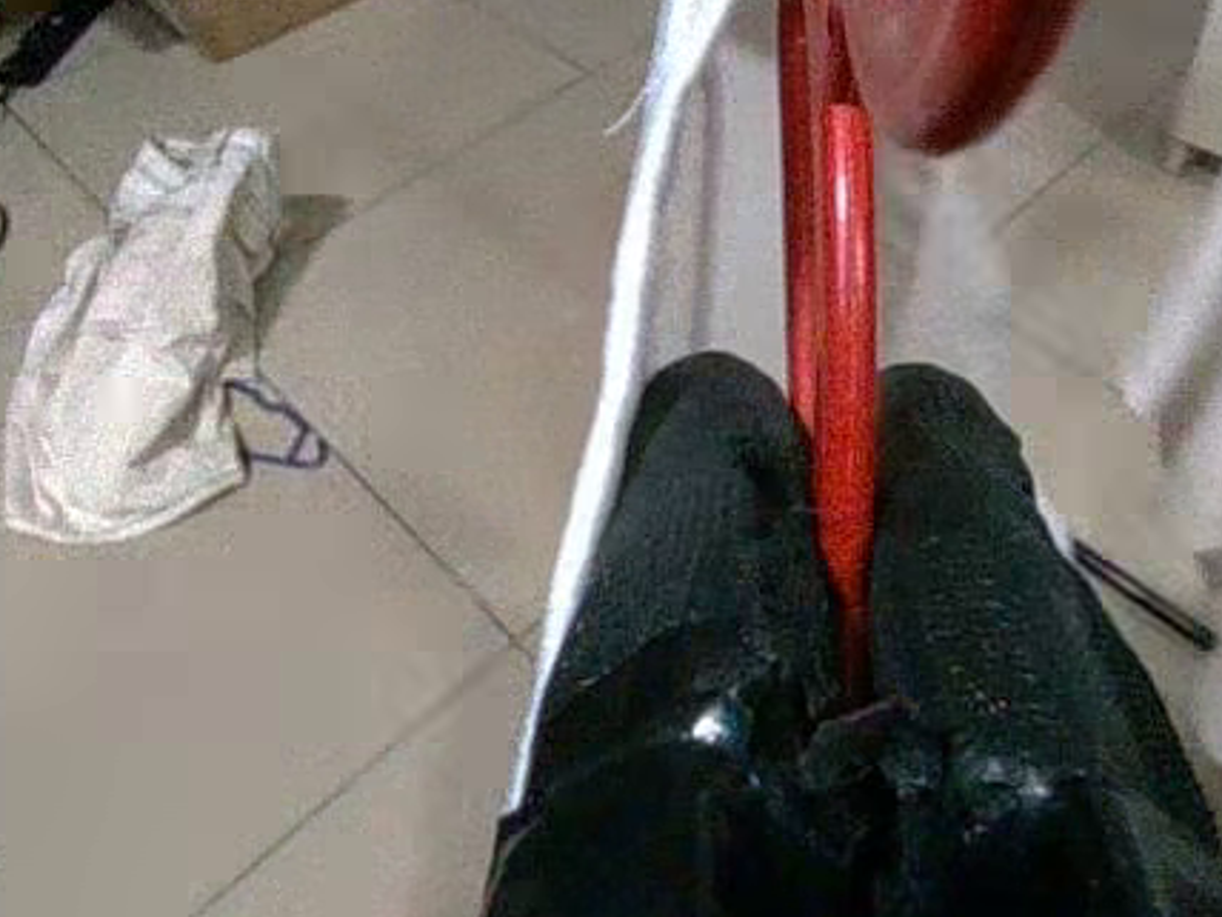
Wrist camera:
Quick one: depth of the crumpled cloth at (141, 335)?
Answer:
roughly 104.2 cm
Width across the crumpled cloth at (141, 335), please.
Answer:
roughly 20.9 cm
